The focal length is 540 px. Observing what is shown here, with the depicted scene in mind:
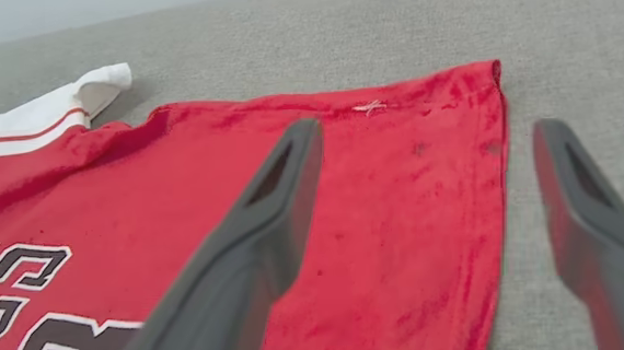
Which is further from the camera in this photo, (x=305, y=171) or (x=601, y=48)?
(x=601, y=48)

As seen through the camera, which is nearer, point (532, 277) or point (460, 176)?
point (532, 277)

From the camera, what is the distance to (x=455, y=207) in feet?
0.783

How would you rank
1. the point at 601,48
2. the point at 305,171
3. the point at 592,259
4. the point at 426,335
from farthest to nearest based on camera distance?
the point at 601,48 → the point at 426,335 → the point at 305,171 → the point at 592,259

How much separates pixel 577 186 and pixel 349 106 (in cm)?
22.9

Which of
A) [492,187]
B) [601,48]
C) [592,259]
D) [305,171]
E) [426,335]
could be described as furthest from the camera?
[601,48]

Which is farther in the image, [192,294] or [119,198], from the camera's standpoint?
[119,198]

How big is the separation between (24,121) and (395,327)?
298 mm

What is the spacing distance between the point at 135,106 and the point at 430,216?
0.800ft

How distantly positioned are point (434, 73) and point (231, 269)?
0.766 feet

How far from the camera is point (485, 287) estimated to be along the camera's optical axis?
0.210 metres

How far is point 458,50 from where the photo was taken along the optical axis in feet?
1.039

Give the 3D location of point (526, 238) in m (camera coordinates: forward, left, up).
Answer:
(0.221, -0.091, -0.028)

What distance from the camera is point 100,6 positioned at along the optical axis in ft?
2.587

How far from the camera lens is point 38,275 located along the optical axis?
12.17 inches

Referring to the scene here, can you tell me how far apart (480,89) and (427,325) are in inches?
5.03

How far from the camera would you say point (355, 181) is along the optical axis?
0.270 m

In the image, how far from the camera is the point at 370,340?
0.213 metres

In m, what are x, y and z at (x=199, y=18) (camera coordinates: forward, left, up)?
(0.490, 0.099, 0.141)

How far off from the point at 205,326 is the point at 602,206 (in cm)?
5.8

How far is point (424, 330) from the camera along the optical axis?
206mm

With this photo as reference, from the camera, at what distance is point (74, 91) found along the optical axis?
37.5 cm

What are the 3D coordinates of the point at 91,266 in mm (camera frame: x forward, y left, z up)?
(299, 108, -44)
